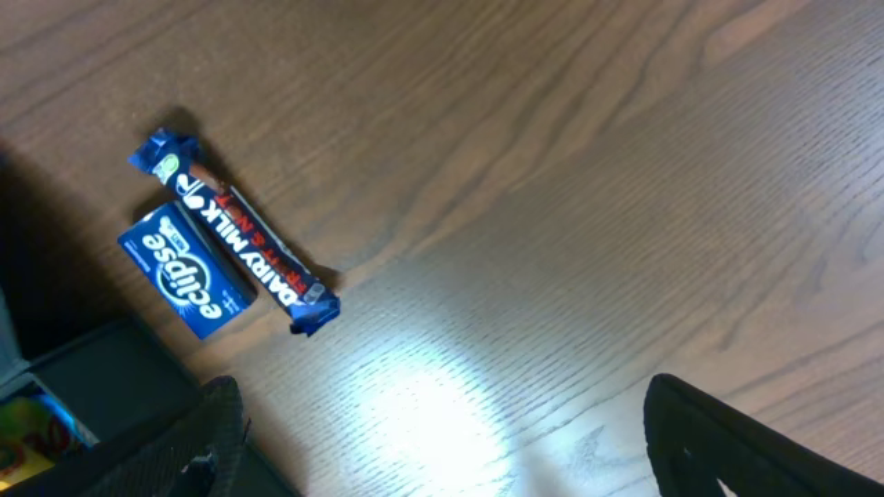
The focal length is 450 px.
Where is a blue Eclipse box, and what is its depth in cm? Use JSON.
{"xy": [183, 262], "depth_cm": 26.2}
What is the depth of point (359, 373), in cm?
30.5
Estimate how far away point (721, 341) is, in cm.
31.8
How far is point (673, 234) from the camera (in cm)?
30.1
